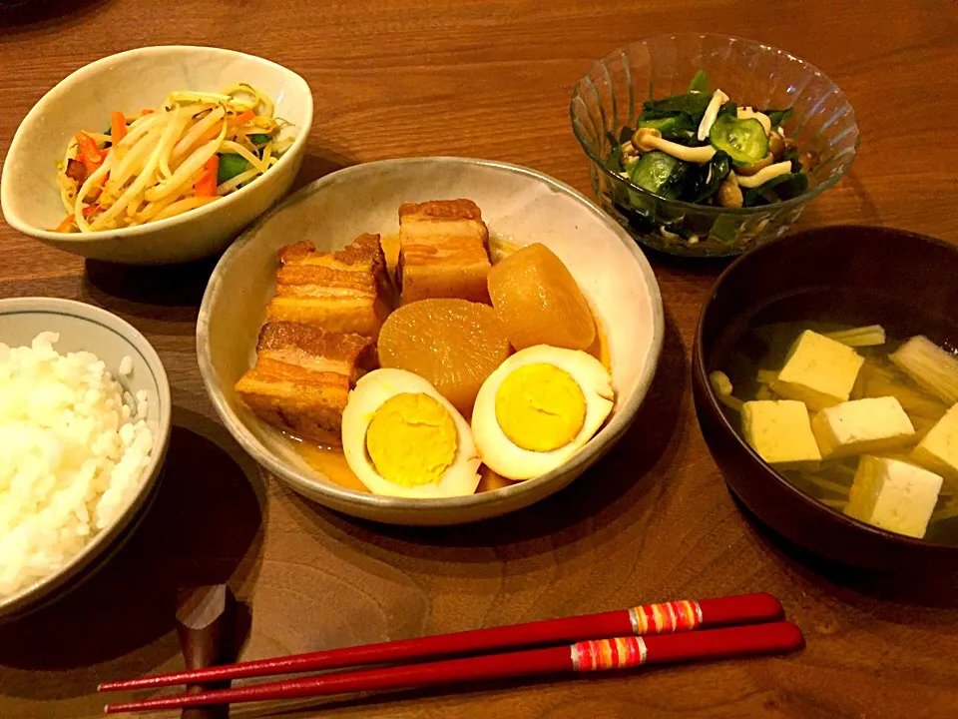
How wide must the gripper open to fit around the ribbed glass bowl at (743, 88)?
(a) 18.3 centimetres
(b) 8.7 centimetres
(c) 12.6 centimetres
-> (c) 12.6 centimetres
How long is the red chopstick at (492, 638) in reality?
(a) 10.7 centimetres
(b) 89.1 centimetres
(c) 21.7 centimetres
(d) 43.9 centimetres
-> (c) 21.7 centimetres
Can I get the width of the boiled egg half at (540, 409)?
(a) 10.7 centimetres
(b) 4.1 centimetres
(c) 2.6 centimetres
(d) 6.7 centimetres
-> (b) 4.1 centimetres
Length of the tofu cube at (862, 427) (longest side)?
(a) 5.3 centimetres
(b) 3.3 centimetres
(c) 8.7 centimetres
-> (b) 3.3 centimetres
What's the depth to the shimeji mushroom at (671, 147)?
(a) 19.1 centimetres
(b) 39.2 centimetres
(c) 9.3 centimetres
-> (b) 39.2 centimetres
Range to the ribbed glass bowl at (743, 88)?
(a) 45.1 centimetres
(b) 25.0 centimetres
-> (a) 45.1 centimetres
